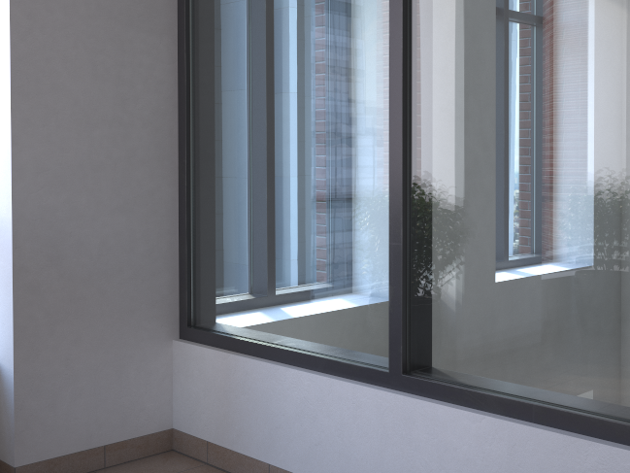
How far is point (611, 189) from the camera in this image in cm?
243

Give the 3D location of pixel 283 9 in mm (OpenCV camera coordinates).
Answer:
(-122, -892, 3340)

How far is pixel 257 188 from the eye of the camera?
11.5 feet

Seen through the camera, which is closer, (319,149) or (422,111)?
(422,111)

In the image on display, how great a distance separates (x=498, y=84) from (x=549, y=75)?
0.18 m

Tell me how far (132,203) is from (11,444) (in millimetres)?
1081

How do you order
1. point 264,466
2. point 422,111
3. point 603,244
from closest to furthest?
point 603,244
point 422,111
point 264,466

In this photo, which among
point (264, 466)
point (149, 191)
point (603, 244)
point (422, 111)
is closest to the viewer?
point (603, 244)

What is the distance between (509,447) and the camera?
265cm

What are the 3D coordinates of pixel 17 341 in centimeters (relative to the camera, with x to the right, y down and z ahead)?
(-116, 41, 336)

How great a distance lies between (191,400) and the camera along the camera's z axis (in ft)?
12.5

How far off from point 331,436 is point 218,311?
827 mm

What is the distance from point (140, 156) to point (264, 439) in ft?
4.27

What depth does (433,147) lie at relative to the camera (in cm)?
286

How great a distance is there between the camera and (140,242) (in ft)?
12.2

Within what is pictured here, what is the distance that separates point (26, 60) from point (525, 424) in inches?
89.2

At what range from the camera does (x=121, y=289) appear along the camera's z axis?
3.68 m

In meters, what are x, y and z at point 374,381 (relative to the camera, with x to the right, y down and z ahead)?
(0.21, 0.51, 3.07)

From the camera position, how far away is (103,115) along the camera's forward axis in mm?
3566

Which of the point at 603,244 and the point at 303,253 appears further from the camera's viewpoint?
the point at 303,253

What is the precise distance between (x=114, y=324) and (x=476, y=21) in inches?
77.6

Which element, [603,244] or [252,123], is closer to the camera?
[603,244]

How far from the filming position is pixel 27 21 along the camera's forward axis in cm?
331
